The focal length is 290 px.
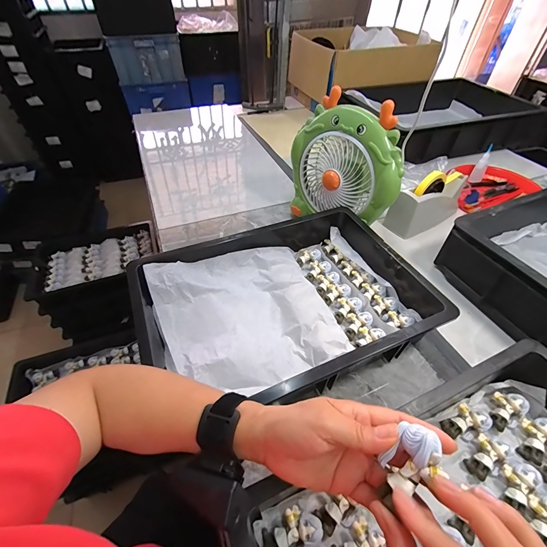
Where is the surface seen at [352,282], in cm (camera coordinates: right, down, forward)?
(15.0, 1.6, 55.5)

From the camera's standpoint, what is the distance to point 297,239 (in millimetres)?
632

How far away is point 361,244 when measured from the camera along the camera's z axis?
1.996 feet

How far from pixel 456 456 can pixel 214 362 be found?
1.113 feet

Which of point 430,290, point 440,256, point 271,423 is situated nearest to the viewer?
point 271,423

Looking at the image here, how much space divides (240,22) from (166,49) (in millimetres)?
665

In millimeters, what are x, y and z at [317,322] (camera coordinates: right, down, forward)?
(72, 80, 477)

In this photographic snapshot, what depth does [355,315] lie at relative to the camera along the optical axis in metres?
0.503

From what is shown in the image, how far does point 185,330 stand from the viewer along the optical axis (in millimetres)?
451

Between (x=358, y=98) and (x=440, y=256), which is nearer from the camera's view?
(x=440, y=256)

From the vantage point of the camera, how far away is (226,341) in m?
0.422

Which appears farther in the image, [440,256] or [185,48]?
[185,48]

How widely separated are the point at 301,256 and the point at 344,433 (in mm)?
407

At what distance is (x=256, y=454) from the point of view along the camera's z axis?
0.246 m

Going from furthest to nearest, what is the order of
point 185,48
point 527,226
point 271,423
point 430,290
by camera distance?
point 185,48, point 527,226, point 430,290, point 271,423

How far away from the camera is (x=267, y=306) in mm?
514

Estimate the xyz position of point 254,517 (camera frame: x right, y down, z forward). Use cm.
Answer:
(-2.1, 26.1, 31.1)

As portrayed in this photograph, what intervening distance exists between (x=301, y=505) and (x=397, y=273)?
419 millimetres

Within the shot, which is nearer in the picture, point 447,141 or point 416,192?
point 416,192

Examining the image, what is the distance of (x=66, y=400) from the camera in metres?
0.273

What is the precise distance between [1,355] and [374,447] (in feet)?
7.154

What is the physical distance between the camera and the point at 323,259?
0.591 metres

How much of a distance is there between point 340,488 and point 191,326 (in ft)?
0.987
